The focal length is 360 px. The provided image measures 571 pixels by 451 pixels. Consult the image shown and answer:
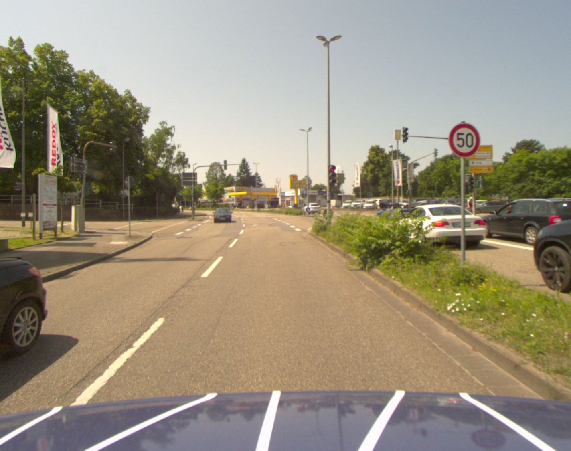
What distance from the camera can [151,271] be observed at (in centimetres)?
968

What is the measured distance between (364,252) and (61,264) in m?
8.40

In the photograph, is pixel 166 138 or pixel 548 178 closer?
pixel 548 178

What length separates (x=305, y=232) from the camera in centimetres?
2095

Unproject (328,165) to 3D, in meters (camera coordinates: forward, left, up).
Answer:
(19.40, -2.27, 3.21)

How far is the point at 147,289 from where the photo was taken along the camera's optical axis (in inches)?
298

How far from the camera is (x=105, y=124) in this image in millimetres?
43000

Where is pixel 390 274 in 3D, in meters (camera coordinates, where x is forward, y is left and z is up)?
(7.51, -2.12, -0.97)

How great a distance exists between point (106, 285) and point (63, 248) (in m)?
7.69

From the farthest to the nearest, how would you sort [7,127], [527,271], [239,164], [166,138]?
[166,138]
[239,164]
[7,127]
[527,271]

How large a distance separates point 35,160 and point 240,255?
38368 millimetres

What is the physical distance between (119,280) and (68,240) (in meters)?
10.2

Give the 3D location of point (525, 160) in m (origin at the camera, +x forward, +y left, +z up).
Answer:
(51.82, -33.65, 9.14)

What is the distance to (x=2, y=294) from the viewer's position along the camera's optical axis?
3735mm

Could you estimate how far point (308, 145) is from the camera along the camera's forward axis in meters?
42.8

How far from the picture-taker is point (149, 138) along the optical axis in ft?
184

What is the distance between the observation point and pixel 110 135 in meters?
50.1

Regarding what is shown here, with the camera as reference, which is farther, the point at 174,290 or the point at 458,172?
the point at 458,172

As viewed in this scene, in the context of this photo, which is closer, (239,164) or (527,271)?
(527,271)

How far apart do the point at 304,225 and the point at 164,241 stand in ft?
36.7

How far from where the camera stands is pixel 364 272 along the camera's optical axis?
7980 millimetres

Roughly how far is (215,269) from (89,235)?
1288cm

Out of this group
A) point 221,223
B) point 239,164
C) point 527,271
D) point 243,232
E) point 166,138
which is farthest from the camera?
point 166,138
